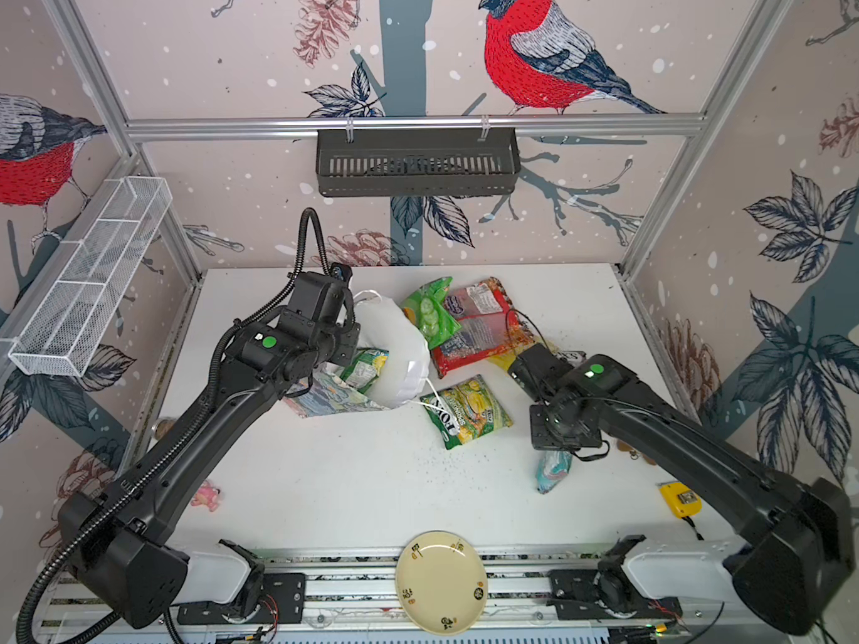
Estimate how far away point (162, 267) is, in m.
1.143
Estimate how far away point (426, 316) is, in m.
0.968
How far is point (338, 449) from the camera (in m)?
0.924
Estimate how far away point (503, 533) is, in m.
0.810
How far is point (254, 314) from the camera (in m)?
0.568
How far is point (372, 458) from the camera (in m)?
0.906
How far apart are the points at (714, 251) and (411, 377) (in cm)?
67.0
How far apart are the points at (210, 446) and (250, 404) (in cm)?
5.6
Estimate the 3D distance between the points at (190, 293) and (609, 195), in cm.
112.2
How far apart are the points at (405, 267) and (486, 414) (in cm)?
50.0
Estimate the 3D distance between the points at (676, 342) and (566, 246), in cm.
35.1
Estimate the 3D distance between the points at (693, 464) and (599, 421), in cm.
10.2
